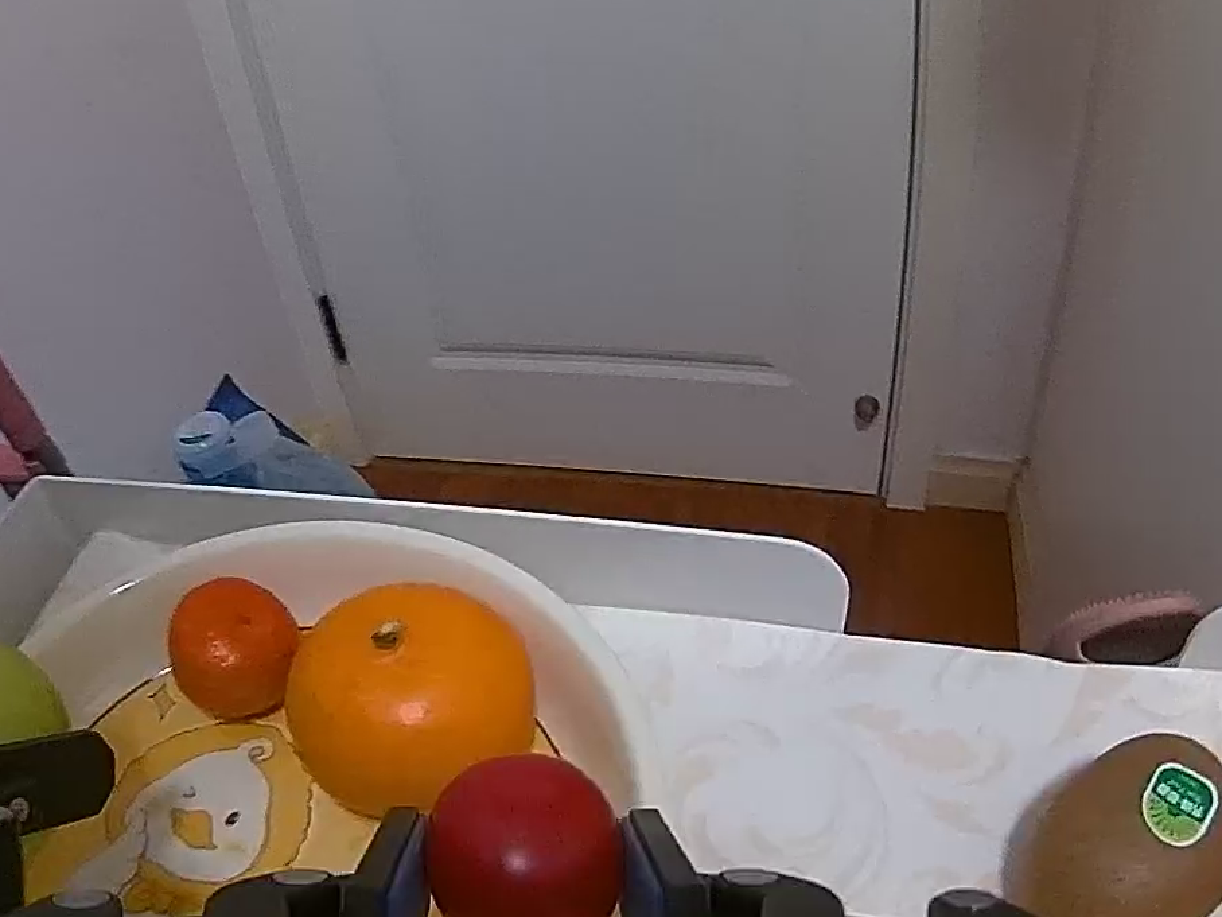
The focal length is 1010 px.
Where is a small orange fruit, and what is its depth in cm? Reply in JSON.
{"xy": [409, 682], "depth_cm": 22.4}
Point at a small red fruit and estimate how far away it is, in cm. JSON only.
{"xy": [521, 834], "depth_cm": 13.1}
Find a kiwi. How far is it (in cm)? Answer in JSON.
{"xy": [1127, 858], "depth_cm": 18.7}
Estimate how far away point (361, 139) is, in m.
1.100
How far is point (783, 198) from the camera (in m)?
1.026
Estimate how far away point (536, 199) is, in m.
1.112
